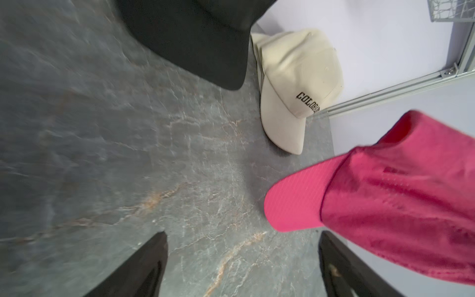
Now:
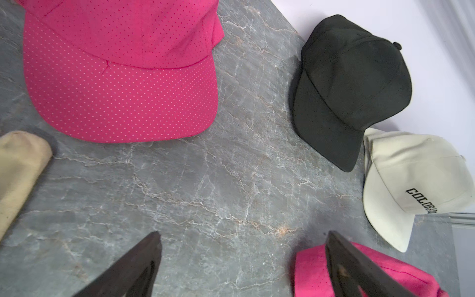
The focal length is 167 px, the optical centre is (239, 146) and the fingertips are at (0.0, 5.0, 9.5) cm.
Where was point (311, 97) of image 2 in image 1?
out of view
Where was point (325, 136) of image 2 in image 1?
[188, 41]
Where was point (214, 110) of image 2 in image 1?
out of view
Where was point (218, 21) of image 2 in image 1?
out of view
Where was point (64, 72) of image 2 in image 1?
out of view
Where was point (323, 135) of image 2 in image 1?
[184, 40]
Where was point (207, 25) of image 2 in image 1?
out of view
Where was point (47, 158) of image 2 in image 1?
out of view
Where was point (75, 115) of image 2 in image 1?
out of view
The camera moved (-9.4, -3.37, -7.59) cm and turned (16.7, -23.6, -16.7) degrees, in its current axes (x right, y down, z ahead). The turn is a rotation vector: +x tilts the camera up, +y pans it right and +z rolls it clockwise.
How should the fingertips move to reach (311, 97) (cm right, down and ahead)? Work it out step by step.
Match in image 1: out of view, so can't triangulate
Estimated depth ~ 28.7 cm
Right of the camera ~ 12.5 cm
Down from the camera ~ -7.8 cm
Offset = (right, down, depth) - fingertips = (12.5, -7.8, 28.7) - (0.0, 5.0, 9.5) = (12.5, -12.8, 19.2) cm
Would closing now pinch that exact spot? no
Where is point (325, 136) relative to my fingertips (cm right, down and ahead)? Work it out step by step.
Match in image 1: (188, 41)
Lens distortion: small
Corrected for the turn = (188, 41) rotated by (-16.7, 23.6, 16.7) degrees = (281, 101)
Disparity in x = 281 - 325 = -44 px
Pixels from centre = 281 - 239 = 42 px
Depth = (focal length * move right - pixels from centre * move ahead) / disparity = (167 * (-9.4) - 42 * (-7.59)) / (-44) = (-1569.8 - (-318.78)) / (-44) = -1251.02 / (-44) = 28.4 cm
Right of the camera ~ 14.6 cm
Down from the camera ~ -1.5 cm
Offset = (right, down, depth) - fingertips = (14.6, -1.5, 28.4) - (0.0, 5.0, 9.5) = (14.6, -6.5, 18.9) cm
Would closing now pinch that exact spot? no
